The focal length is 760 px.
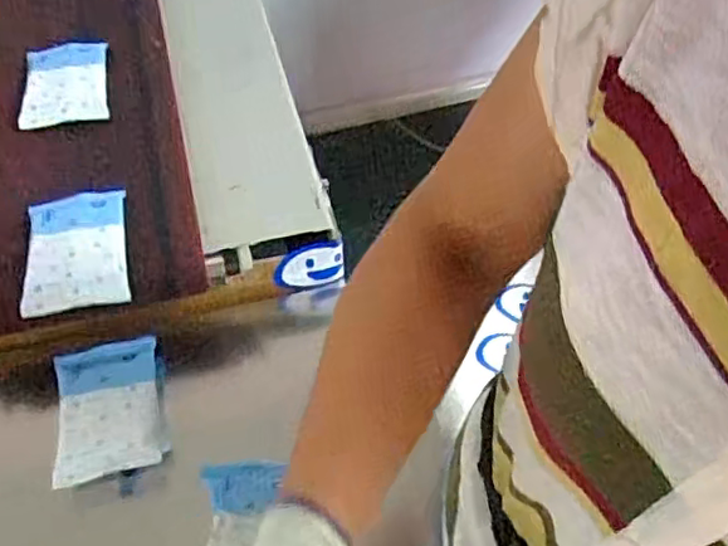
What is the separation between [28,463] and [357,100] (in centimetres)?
132.2

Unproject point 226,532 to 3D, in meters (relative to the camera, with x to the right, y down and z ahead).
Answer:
(-0.107, 0.204, 0.600)

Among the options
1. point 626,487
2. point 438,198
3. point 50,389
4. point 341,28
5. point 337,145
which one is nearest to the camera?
point 626,487

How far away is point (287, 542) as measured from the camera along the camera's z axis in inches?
13.42

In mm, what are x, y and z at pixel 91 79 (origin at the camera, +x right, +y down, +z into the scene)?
(-300, -213, 849)

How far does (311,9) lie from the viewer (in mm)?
1765

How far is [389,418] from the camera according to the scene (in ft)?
1.310

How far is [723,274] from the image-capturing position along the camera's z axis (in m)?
0.230

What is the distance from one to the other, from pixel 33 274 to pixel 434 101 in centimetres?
157.2

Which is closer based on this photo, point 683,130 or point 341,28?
point 683,130

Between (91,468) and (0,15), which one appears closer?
(91,468)

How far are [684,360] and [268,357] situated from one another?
62.8 cm

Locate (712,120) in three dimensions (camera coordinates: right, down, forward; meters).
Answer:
(0.111, -0.049, 0.236)

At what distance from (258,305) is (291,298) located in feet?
0.113

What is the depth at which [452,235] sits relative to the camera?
15.82 inches

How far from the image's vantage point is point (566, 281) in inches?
11.55

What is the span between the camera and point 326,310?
828mm

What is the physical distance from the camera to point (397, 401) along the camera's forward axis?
0.401 m

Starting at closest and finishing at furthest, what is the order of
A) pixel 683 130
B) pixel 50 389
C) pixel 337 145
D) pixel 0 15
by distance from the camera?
1. pixel 683 130
2. pixel 50 389
3. pixel 0 15
4. pixel 337 145

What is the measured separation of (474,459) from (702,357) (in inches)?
9.85

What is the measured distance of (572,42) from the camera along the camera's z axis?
0.281 metres

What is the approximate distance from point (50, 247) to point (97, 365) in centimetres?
11.5

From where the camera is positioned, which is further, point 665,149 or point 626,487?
point 626,487
